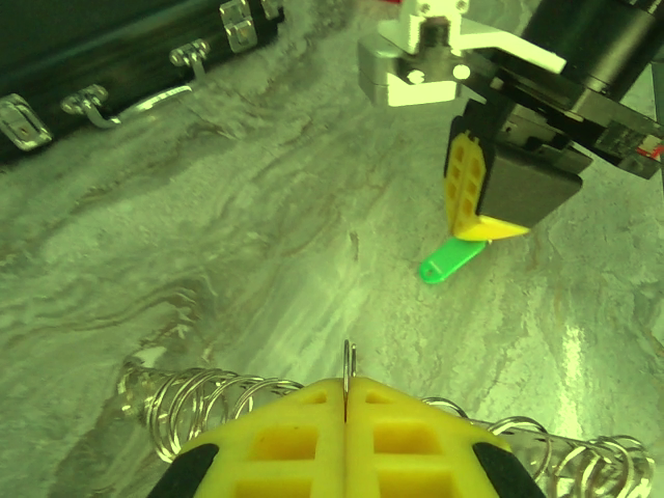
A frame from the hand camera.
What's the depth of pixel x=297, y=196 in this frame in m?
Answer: 0.302 m
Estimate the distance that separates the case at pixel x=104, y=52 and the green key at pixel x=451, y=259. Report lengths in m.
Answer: 0.306 m
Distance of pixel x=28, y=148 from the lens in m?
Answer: 0.328 m
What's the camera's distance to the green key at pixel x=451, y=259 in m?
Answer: 0.248 m
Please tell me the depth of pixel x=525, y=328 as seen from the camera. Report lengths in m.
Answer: 0.239 m
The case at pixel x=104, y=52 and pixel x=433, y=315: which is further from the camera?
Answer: the case at pixel x=104, y=52
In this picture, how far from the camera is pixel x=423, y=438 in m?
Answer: 0.070 m
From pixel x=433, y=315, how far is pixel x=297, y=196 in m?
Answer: 0.130 m
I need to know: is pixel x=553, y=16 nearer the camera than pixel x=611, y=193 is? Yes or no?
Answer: yes
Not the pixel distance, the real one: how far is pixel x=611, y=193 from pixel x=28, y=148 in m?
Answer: 0.450 m
